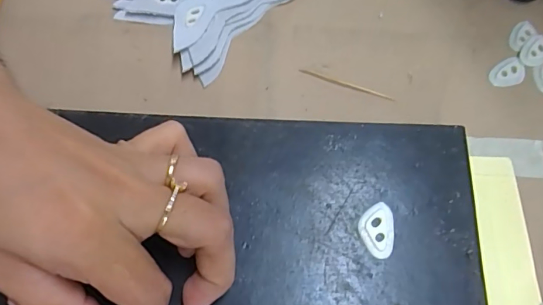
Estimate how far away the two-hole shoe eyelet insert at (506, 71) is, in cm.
26.6
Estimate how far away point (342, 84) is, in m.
0.258
